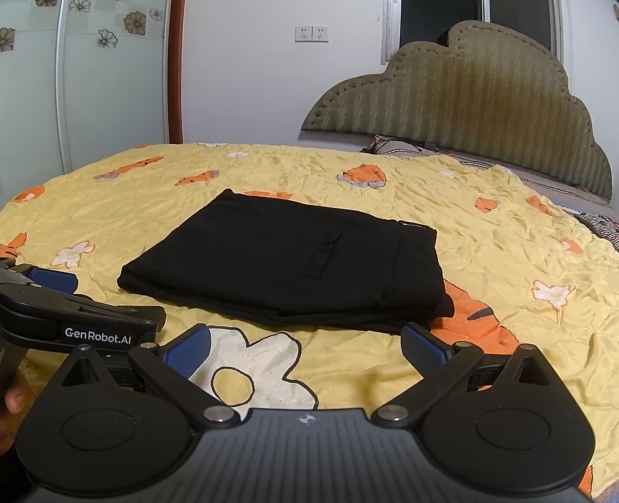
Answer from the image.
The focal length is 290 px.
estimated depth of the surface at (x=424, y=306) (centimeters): 21.3
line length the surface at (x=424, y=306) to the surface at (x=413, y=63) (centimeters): 145.2
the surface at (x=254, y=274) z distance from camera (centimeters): 24.2
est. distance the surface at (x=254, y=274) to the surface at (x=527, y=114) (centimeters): 174.4
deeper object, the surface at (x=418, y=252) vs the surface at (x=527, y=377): surface at (x=418, y=252)
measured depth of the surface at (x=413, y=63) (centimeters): 119.0
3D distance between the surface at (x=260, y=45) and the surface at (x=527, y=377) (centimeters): 169.9
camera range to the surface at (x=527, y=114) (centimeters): 117.2
